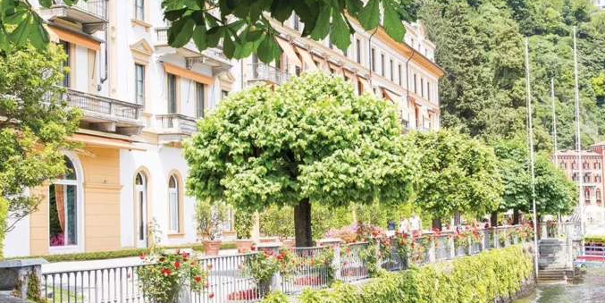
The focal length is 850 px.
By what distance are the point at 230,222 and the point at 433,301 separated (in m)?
12.9

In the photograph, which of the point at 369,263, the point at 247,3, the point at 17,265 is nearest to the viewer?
the point at 247,3

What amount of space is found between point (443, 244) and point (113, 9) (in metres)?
12.5

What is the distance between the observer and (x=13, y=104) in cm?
1915

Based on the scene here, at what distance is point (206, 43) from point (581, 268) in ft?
147

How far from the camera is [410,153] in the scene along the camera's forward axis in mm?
21666

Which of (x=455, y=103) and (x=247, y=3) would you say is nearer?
(x=247, y=3)

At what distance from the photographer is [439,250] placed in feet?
81.3

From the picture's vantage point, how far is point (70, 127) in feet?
67.7

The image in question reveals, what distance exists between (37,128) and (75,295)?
998 cm

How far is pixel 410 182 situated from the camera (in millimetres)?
21448

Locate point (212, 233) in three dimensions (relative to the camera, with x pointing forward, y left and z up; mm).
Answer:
(31034, 3189, -2950)

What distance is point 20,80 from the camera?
19.0 metres

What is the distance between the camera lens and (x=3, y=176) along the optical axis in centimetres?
1840

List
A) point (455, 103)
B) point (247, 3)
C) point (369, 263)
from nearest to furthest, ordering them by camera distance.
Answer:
point (247, 3) < point (369, 263) < point (455, 103)

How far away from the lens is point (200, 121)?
2168cm

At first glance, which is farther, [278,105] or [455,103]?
[455,103]

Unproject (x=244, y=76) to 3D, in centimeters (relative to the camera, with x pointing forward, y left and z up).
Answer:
(3530, 233, 308)

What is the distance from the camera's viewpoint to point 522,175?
1980 inches

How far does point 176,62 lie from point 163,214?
5359 millimetres

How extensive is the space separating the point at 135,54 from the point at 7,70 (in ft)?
31.8

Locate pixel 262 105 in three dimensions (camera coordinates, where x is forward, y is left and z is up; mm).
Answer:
(20565, 939, 1112)

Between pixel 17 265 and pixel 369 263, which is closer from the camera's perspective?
pixel 17 265
